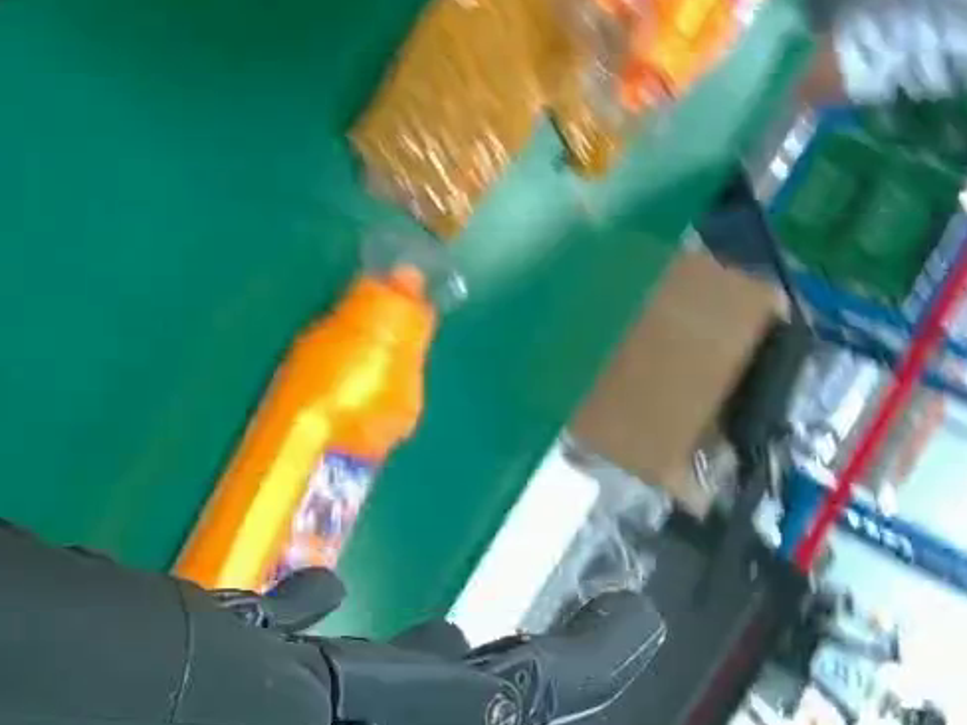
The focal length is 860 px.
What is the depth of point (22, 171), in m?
0.31
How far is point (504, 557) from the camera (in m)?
0.81
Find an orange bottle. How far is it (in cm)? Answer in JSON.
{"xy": [337, 413], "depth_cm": 43.2}
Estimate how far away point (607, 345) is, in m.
0.81
